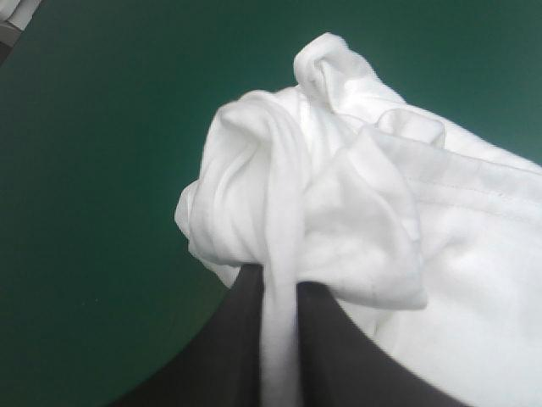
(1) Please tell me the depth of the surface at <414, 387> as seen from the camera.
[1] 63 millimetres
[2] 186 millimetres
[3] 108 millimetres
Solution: [1]
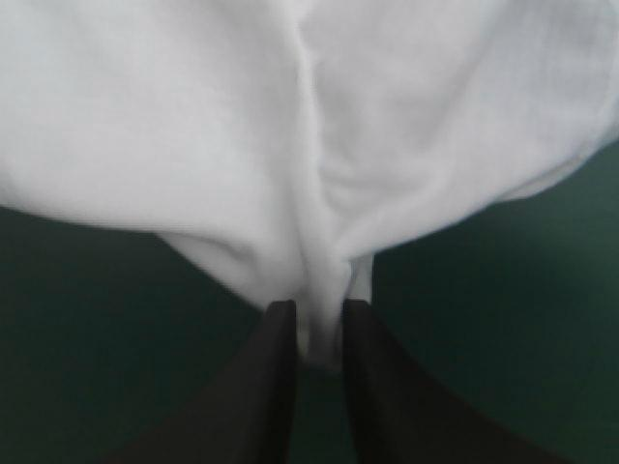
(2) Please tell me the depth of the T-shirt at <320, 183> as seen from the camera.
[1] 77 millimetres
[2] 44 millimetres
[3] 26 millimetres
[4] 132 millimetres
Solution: [4]
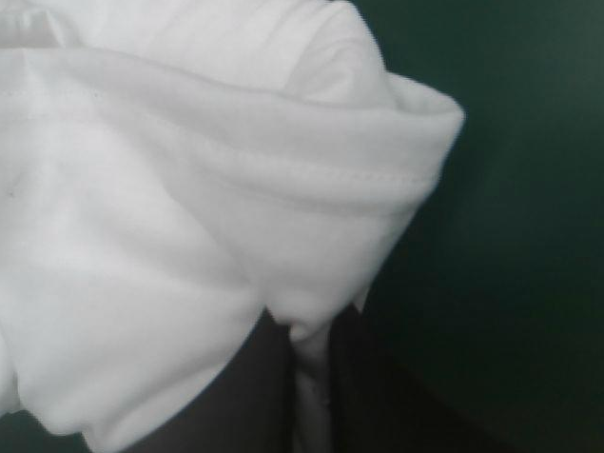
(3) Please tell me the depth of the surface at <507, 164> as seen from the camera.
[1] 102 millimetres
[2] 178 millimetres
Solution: [1]
